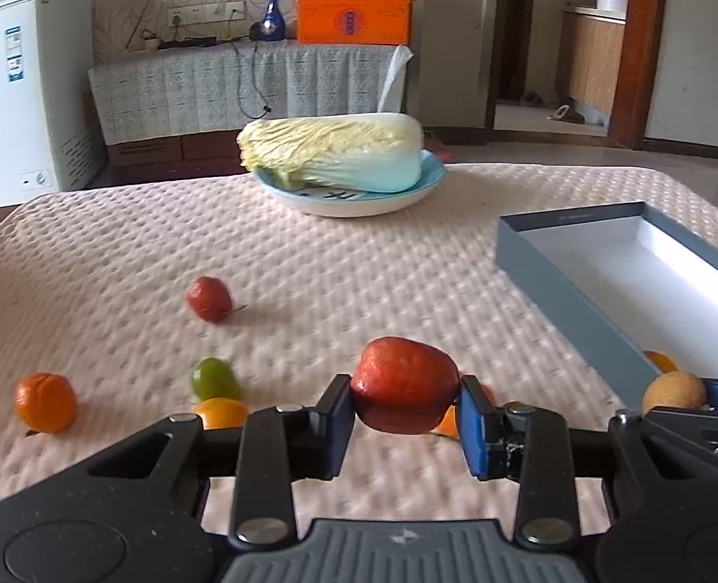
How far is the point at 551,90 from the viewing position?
10.916ft

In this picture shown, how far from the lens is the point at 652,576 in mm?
43

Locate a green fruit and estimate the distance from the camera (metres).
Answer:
(212,378), 0.257 metres

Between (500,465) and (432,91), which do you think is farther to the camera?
(432,91)

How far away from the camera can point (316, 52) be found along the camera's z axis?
1583 millimetres

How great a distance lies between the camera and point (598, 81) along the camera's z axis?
2748mm

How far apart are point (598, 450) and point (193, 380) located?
223 millimetres

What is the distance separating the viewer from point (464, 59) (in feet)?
6.623

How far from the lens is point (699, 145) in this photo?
7.930 ft

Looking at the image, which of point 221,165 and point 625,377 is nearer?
point 625,377

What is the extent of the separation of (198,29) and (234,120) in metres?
0.587

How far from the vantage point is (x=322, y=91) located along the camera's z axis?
167.4cm

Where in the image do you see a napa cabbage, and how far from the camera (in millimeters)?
(337, 157), 471 millimeters

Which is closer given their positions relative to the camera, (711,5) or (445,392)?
(445,392)

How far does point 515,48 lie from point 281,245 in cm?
345.6

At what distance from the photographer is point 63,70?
1.442 metres

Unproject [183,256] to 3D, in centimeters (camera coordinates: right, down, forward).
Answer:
(-15.6, -3.0, 40.9)

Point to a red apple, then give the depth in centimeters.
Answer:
(405, 384), 14.1 centimeters

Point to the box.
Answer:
(570,283)

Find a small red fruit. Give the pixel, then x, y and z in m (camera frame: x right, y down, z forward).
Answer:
[209, 299], at (-0.103, 0.006, 0.320)

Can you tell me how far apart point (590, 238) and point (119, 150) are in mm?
1829

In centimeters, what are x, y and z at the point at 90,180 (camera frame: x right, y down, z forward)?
(-115.1, -45.3, 178.6)
